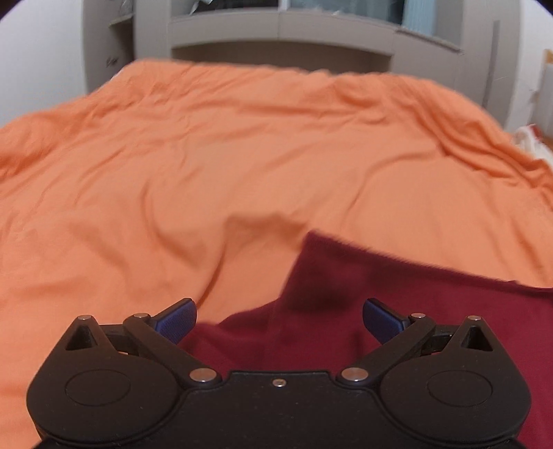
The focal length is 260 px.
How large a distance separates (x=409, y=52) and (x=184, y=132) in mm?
1469

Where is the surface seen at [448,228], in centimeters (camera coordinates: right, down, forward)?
(22.3, -1.4, 29.3)

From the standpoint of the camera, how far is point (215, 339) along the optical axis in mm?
159

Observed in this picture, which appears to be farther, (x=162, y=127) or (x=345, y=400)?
(x=162, y=127)

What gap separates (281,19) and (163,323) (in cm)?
163.9

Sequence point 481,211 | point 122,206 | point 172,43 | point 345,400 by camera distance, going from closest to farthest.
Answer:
point 345,400 → point 122,206 → point 481,211 → point 172,43

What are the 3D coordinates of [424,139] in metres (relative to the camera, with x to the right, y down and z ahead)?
(0.356, -0.247, 0.537)

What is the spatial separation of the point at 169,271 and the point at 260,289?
89 mm

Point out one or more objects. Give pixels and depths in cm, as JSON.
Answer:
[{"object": "dark red garment", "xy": [426, 290], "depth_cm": 19.2}, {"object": "orange bed sheet", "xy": [241, 155], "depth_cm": 41.2}]

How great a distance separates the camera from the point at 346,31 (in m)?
1.105

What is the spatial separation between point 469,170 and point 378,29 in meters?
1.239

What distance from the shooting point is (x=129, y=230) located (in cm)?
25.5

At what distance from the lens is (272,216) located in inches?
9.84

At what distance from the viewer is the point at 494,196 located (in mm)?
360

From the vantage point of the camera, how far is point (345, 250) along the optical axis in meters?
0.206

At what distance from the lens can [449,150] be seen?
535 millimetres

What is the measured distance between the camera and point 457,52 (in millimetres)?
1026

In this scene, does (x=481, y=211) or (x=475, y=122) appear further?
(x=475, y=122)
